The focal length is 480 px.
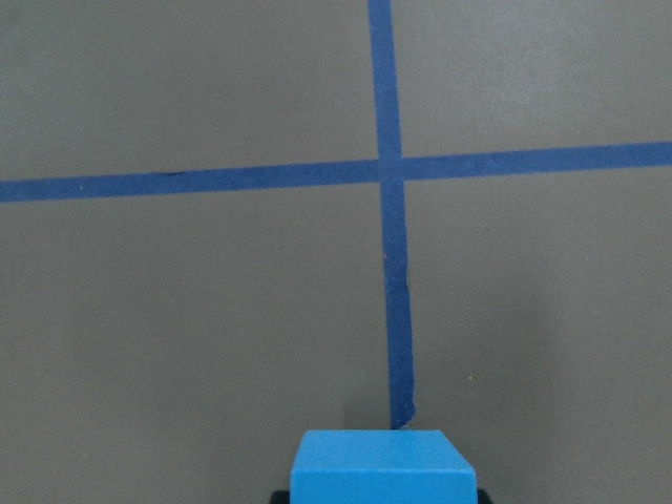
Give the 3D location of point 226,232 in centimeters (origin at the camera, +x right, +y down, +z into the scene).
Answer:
(-4.7, -0.7, 20.6)

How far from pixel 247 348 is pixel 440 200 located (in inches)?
3.93

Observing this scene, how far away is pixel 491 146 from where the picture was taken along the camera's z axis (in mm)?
200

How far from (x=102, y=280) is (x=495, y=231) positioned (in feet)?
0.546

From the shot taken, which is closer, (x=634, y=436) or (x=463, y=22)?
(x=634, y=436)

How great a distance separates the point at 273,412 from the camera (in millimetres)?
194

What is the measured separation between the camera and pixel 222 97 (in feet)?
0.702

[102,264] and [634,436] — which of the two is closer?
[634,436]

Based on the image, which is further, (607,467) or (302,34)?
(302,34)

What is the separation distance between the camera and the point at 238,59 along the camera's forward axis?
216 mm

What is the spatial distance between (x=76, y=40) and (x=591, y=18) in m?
0.230

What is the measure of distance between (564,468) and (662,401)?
0.045m

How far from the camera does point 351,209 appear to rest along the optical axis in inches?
7.95

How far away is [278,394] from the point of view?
0.195 m

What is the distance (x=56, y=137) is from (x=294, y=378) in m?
0.153

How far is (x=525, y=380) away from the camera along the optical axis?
187mm

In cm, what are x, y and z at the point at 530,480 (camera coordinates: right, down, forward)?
(7.3, 8.7, 18.2)

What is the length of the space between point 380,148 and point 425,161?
0.020m

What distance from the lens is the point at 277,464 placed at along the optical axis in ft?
0.627

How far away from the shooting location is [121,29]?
22.3 centimetres

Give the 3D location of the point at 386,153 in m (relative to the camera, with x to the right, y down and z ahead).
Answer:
(0.021, -0.041, 0.204)
